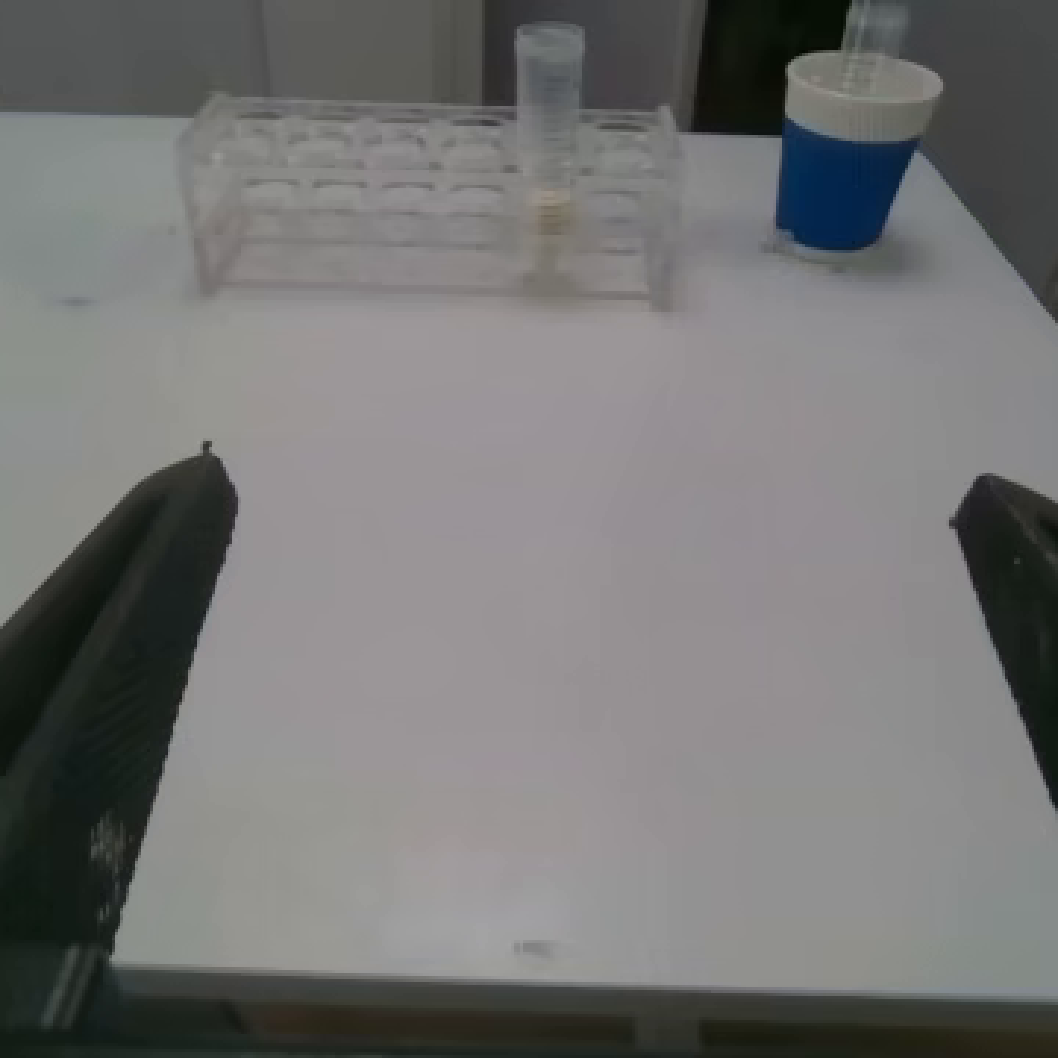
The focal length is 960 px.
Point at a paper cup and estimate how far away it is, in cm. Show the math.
Pixel: (853, 133)
Endpoints: (783, 153), (906, 162)
Span in the image = √((906 - 783)² + (162 - 153)²) = 123 px
Physical span ≈ 6.2 cm
Distance = focal length · physical span / span in the image = 960 · 6.2 / 123 = 48.4 cm
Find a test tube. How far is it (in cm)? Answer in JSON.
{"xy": [559, 107], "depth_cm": 43.9}
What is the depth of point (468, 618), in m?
0.32
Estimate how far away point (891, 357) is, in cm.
44.9
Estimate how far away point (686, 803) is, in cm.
27.2
